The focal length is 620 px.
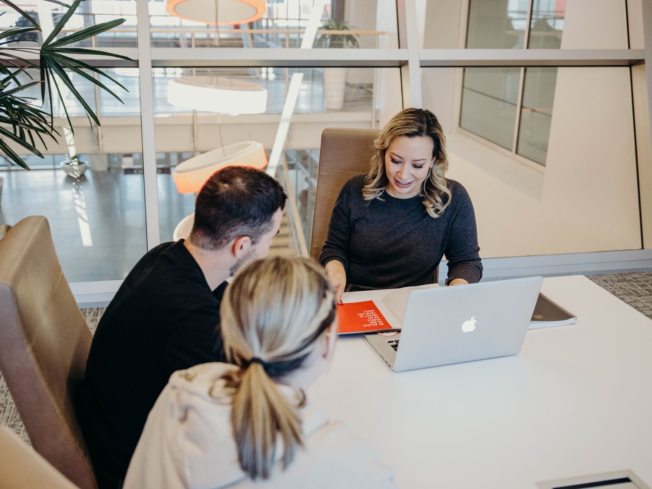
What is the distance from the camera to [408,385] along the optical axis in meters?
1.40

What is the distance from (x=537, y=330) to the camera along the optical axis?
5.54 ft

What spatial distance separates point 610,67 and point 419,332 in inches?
118

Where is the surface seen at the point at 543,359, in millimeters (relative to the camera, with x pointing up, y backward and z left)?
(-283, -1534, -536)

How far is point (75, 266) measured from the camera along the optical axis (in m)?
3.25

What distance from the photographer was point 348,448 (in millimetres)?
837

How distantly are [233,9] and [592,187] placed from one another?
7.68ft

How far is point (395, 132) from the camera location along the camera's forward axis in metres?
2.08

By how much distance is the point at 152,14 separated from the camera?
3026 mm

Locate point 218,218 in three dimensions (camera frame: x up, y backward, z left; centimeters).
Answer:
(6, -134, 23)

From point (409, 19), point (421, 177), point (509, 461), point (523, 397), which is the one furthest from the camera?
point (409, 19)

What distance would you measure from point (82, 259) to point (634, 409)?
9.01 feet

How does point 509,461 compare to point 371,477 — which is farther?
point 509,461

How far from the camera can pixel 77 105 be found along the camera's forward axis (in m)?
3.13

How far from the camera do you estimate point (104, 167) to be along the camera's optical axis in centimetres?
324

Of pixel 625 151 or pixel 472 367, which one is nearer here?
pixel 472 367

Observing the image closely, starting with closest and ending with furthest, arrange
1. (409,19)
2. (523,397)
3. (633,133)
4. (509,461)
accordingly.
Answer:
(509,461), (523,397), (409,19), (633,133)

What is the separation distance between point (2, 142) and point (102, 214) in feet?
3.82

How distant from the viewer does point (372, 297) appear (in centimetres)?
182

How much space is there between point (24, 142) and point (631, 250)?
11.0 ft

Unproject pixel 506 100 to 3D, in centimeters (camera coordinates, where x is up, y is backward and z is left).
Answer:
(84, -362, -105)

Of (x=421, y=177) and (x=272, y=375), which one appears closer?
(x=272, y=375)

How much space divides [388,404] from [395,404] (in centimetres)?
2
